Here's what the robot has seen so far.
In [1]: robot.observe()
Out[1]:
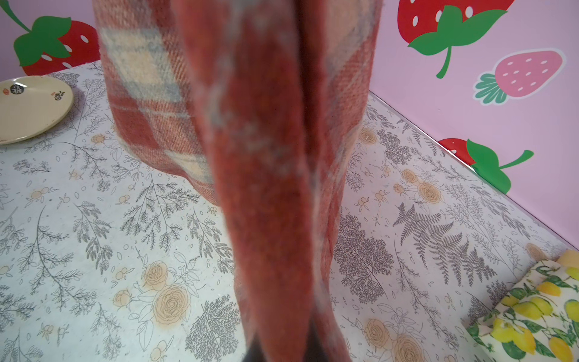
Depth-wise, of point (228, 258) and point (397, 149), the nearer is point (228, 258).
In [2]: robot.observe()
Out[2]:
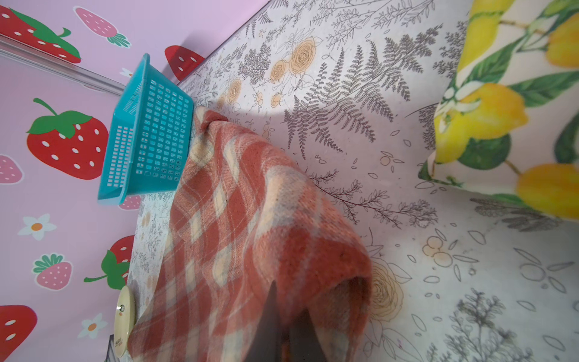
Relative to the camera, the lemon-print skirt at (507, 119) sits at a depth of 9 centimetres.
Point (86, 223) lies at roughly 60 centimetres from the camera.
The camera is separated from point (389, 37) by 18 centimetres.
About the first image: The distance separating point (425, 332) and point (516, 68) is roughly 40 centimetres.
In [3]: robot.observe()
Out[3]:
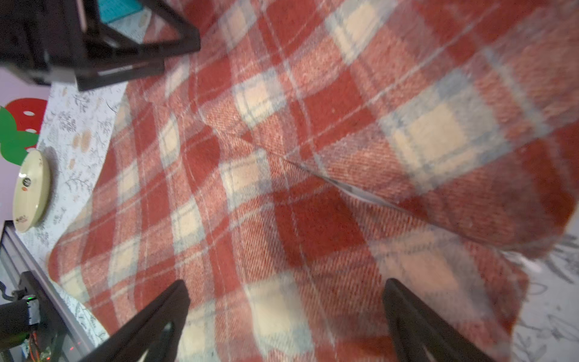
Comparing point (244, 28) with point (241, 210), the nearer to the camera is point (241, 210).
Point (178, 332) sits 9 centimetres from the camera.
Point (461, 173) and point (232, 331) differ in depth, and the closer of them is point (461, 173).
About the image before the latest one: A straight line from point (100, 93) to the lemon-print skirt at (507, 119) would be 90 centimetres long.
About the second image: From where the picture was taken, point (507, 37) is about 9 centimetres away.
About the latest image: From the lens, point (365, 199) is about 12 centimetres away.
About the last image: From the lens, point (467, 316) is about 10 centimetres away.
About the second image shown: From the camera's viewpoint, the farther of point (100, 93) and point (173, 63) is point (100, 93).
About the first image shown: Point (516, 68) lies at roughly 32 centimetres from the camera.
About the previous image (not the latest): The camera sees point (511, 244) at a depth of 11 centimetres.
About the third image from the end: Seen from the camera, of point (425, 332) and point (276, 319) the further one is point (425, 332).
